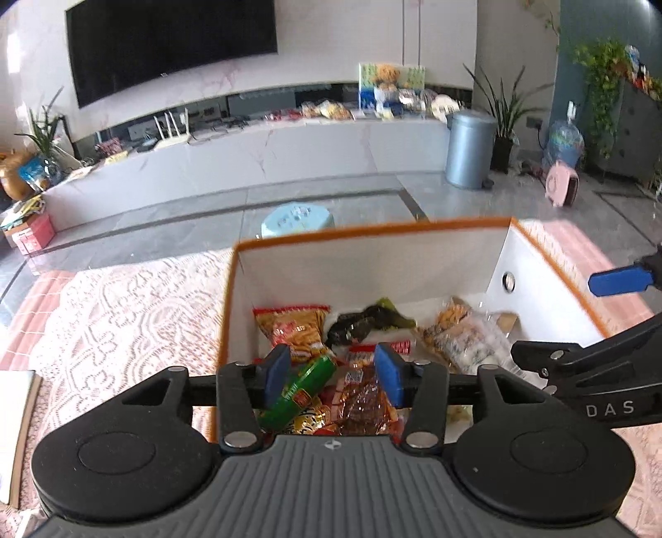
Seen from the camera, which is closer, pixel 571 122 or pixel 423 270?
pixel 423 270

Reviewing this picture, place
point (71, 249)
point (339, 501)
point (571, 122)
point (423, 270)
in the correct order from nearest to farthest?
point (339, 501)
point (423, 270)
point (71, 249)
point (571, 122)

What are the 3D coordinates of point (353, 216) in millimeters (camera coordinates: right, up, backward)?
(88, 259, -1307)

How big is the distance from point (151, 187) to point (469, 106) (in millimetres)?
1983

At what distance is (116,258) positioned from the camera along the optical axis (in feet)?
3.870

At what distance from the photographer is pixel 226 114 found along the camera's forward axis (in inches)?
59.15

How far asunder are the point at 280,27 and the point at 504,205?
4.878 feet

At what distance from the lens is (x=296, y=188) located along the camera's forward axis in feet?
4.981

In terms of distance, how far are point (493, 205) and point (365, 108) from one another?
0.886m

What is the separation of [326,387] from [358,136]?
4.790 ft

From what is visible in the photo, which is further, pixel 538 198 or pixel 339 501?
pixel 538 198

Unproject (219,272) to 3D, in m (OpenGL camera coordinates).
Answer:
(-0.163, 0.006, -0.421)

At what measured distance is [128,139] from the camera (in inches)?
55.92

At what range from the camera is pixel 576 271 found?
0.402m

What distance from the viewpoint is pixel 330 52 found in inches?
52.77

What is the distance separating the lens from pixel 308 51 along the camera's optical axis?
1.321 metres

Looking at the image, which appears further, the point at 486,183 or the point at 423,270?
the point at 486,183

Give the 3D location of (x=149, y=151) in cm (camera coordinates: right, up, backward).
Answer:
(-95.3, 65.1, -130.3)

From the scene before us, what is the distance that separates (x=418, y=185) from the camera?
1516mm

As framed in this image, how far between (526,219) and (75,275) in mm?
1706

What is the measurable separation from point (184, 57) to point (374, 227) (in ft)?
5.135

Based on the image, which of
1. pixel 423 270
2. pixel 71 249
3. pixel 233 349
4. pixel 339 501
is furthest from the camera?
pixel 71 249

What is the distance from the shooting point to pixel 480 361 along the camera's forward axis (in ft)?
0.835
